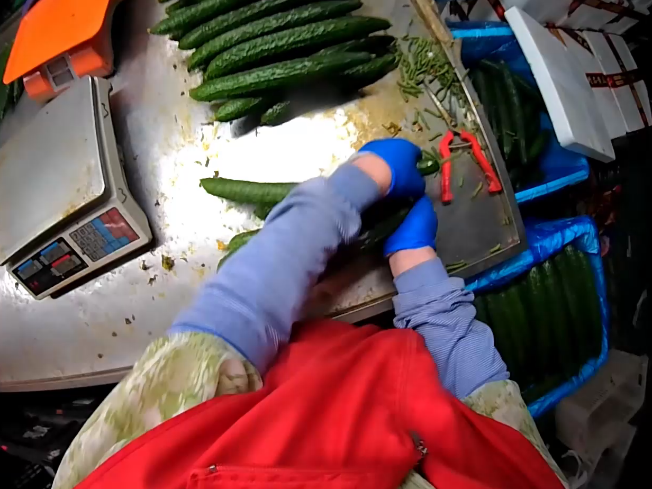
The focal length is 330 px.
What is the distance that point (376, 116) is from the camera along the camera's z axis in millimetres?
497

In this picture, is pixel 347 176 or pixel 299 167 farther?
pixel 299 167

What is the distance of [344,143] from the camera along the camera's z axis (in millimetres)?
492

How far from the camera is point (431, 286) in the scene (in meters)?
0.356

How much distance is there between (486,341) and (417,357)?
110mm

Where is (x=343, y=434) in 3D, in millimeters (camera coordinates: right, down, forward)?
(12, 125, 187)

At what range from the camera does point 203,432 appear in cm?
14.8

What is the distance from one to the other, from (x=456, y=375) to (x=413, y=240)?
166 millimetres

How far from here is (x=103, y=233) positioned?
426 mm

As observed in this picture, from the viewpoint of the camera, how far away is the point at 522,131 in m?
0.625

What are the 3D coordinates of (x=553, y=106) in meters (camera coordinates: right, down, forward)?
(0.500, -0.292, 0.533)

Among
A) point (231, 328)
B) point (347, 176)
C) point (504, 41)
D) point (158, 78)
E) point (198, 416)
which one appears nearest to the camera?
point (198, 416)

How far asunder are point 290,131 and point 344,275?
0.802ft

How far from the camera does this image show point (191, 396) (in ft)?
0.578

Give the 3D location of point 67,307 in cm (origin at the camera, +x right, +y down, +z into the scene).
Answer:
(-51.4, 13.7, 48.7)

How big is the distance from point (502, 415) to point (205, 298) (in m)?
0.304

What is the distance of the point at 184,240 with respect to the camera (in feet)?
1.609

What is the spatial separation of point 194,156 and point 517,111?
28.32 inches

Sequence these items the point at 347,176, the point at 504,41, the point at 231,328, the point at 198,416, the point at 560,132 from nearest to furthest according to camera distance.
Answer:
the point at 198,416 → the point at 231,328 → the point at 347,176 → the point at 560,132 → the point at 504,41

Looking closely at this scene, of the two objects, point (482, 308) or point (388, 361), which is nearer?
point (388, 361)

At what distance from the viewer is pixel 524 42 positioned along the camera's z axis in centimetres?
55.5

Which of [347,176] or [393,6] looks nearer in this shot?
[347,176]

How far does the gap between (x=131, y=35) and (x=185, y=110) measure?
253mm
